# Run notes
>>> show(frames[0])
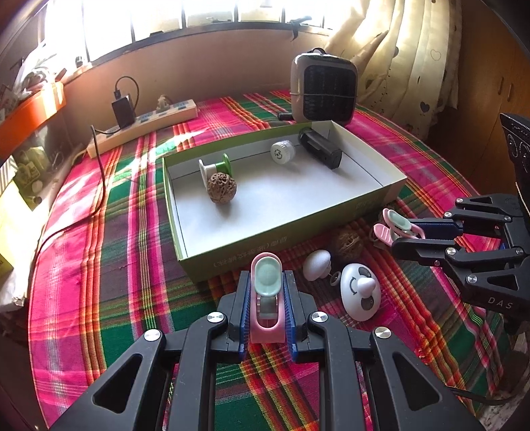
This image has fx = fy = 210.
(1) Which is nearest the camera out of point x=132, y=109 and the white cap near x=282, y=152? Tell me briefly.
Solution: The white cap near x=282, y=152, I think.
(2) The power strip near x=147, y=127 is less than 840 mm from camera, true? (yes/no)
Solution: yes
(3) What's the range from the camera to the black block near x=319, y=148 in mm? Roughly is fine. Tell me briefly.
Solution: Somewhere near 244 mm.
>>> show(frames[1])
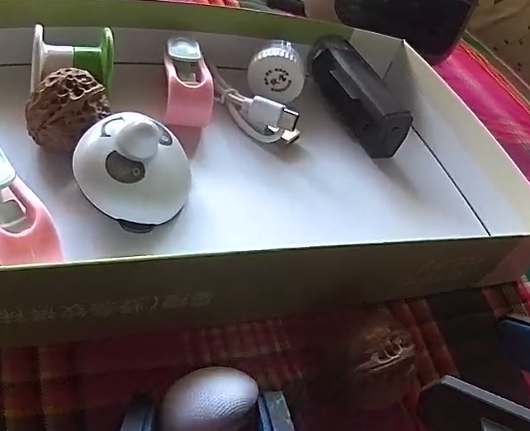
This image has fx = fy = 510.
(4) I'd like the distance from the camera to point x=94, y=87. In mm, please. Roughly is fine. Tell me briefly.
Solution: Maybe 167 mm.
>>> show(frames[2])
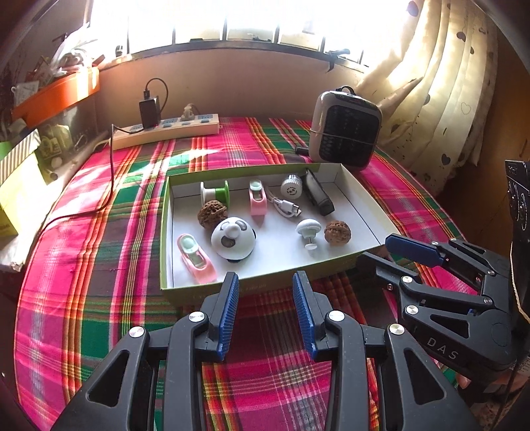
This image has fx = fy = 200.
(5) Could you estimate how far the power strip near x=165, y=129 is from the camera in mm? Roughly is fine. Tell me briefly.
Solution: The power strip near x=165, y=129 sits about 349 mm away.
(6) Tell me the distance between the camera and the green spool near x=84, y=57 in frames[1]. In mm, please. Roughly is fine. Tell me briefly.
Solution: Somewhere near 178 mm.
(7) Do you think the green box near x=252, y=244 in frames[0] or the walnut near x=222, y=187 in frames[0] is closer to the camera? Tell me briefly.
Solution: Going with the green box.
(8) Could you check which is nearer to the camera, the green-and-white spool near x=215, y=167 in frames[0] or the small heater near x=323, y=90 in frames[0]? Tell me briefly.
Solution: The green-and-white spool, it seems.
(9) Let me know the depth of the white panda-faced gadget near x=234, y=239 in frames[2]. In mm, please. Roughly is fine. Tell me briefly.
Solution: Its depth is about 184 mm.
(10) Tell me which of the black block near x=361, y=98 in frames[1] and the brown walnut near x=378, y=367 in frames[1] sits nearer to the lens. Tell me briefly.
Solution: That would be the brown walnut.
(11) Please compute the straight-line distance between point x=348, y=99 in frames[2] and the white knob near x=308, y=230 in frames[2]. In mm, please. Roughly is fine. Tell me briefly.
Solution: Around 218 mm.
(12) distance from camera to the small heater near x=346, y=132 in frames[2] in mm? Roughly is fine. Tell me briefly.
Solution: Close to 282 mm.
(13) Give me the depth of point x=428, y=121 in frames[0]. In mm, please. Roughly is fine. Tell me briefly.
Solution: Point x=428, y=121 in frames[0] sits about 641 mm away.
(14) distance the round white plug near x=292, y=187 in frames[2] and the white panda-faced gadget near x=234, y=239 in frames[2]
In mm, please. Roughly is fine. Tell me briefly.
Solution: Somewhere around 104 mm.
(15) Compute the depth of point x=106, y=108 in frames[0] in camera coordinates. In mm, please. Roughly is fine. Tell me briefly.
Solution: 383 mm from the camera.
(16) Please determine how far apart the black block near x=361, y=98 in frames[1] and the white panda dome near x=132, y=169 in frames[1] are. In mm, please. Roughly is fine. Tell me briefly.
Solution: 125 mm
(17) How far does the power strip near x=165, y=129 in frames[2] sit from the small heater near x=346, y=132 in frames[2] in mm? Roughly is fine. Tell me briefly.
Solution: My estimate is 342 mm.
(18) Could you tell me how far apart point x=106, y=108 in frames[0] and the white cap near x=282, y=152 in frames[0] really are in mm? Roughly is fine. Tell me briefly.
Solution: Somewhere around 521 mm.
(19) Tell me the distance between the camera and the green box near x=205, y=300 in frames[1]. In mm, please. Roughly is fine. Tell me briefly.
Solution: About 132 mm from the camera.
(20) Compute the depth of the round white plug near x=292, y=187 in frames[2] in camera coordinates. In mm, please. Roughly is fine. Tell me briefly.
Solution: 245 mm, roughly.
